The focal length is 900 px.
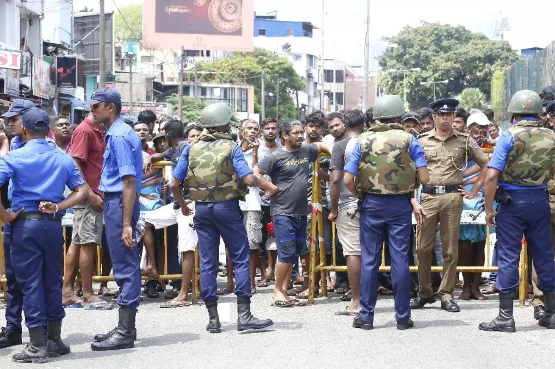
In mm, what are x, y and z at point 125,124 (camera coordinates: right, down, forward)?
(-1269, -504, 7453)

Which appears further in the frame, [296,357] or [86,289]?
[86,289]

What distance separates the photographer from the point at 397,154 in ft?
25.5

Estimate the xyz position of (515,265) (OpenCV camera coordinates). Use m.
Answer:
(2.03, 0.69, 7.65)

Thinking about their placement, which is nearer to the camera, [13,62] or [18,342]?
[18,342]

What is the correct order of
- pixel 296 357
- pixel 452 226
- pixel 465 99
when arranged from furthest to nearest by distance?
pixel 465 99 → pixel 452 226 → pixel 296 357

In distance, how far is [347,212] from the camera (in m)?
8.90

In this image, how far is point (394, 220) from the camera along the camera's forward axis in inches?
309

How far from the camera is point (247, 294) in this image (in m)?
7.81

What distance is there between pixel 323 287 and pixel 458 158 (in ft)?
7.11

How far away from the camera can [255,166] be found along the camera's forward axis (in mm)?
9062

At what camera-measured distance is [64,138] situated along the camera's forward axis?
1005 cm

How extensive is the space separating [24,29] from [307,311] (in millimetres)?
28993

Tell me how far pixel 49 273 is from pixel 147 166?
2.96 m

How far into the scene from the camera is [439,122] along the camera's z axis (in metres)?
8.67

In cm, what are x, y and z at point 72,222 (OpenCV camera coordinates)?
(-229, 43, 999)

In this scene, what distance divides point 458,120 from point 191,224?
3.29m

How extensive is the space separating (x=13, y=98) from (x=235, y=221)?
2069 cm

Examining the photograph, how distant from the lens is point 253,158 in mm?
10438

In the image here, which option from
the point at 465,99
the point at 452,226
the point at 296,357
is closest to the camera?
the point at 296,357

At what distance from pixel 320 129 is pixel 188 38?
5916 cm

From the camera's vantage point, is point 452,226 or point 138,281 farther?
point 452,226

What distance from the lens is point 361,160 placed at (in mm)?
7895
